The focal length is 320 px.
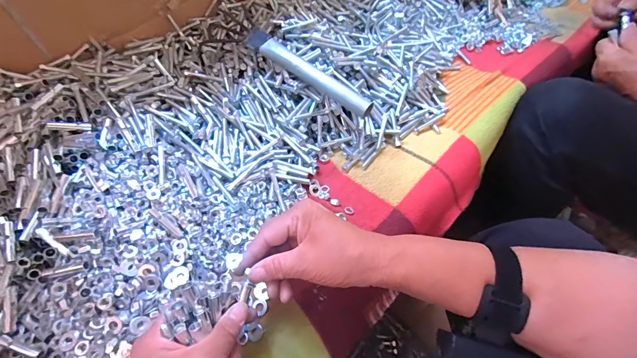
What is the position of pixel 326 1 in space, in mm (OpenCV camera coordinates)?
(14, -325, 588)

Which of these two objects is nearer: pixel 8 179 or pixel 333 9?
pixel 8 179

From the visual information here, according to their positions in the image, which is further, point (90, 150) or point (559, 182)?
point (559, 182)

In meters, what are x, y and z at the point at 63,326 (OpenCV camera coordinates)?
(-0.256, 0.148, 0.322)

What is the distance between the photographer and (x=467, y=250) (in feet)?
0.903

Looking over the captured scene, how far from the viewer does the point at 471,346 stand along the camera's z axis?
0.897 feet

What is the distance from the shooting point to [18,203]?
1.162 ft

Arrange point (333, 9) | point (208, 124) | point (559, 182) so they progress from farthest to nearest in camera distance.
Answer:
point (333, 9), point (559, 182), point (208, 124)

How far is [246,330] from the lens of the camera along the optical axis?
329mm

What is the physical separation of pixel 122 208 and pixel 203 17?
0.375 meters

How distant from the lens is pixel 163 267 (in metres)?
0.347

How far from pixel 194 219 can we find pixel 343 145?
0.737 ft

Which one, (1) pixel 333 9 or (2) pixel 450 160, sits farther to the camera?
(1) pixel 333 9

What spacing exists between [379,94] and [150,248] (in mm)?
375

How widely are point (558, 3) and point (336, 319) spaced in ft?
3.075

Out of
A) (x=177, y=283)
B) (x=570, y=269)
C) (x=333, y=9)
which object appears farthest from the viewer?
(x=333, y=9)

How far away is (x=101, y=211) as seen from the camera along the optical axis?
0.352m

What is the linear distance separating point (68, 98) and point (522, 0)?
921 mm

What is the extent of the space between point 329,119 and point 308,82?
61 mm

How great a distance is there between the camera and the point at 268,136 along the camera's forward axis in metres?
0.444

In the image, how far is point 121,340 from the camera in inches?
12.37

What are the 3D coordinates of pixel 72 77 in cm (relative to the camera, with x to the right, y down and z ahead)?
(-32.6, -13.4, 42.5)

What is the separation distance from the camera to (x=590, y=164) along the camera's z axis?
0.488 m
